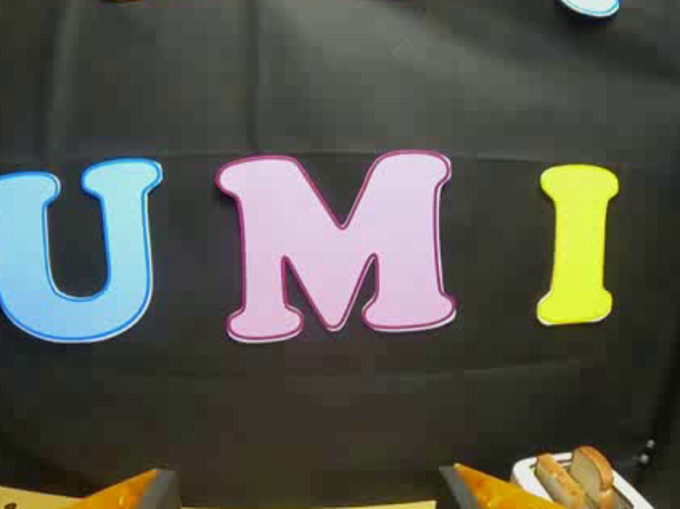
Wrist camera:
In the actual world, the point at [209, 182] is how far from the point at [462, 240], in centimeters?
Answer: 40.3
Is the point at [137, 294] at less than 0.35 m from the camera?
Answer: No.
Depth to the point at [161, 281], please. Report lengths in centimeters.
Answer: 77.2
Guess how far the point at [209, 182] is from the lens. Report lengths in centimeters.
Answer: 76.9
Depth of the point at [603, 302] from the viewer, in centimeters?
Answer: 86.5
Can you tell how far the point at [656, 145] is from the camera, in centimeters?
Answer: 86.0
